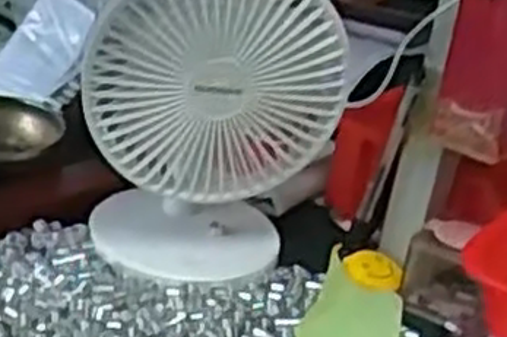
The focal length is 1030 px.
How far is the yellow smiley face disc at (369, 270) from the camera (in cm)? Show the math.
Edge pixels: (342, 263), (402, 275)
Physical size ≈ 4.2 cm
Size in the image = √((402 - 342)² + (275 - 263)²) = 61 px
Depth = focal length × physical size / size in the image = 1030 × 4.2 / 61 = 70.9 cm
